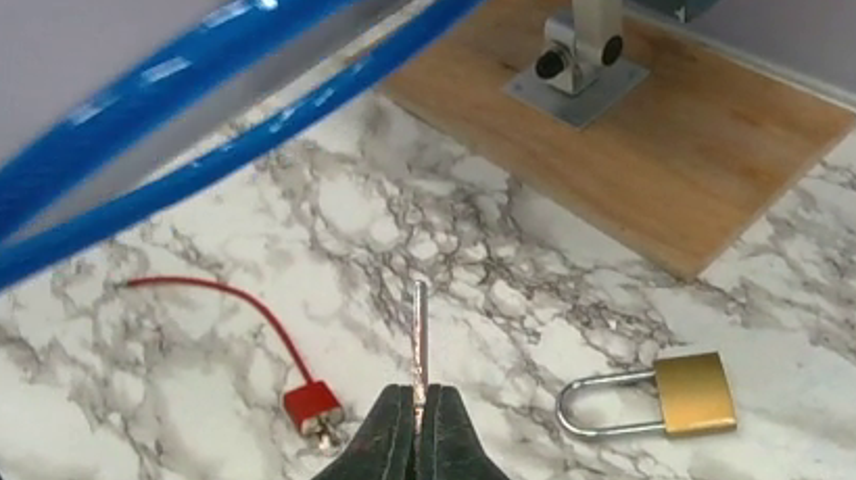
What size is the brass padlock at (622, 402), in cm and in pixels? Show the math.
Real span ≈ 11.6 cm
Opposite edges: (555, 411), (729, 390)
Span in the image = √((729 − 555)² + (411 − 390)²) = 175 px
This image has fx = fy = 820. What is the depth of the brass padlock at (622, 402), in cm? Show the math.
Distance from the camera = focal length × real span / span in the image = 820 × 11.6 / 175 = 54.4 cm
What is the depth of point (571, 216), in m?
0.68
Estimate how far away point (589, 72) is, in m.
0.74
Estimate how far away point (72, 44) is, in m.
0.74
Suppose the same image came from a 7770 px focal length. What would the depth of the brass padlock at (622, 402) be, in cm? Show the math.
Distance from the camera = focal length × real span / span in the image = 7770 × 11.6 / 175 = 515.0 cm
